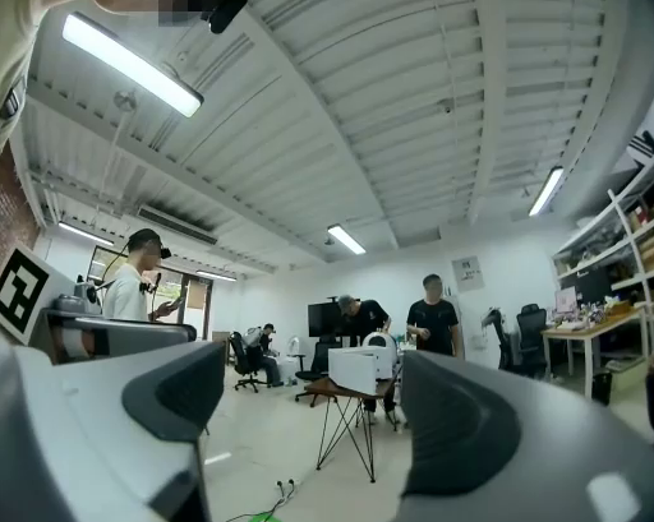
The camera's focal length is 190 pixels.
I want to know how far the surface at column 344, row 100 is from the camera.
1.36 m.
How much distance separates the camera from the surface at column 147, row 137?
1.30 m.
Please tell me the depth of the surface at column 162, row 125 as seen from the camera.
1.26 m.
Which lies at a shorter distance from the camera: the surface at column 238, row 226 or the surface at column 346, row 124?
The surface at column 346, row 124.
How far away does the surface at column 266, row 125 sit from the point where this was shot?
1.47 m.
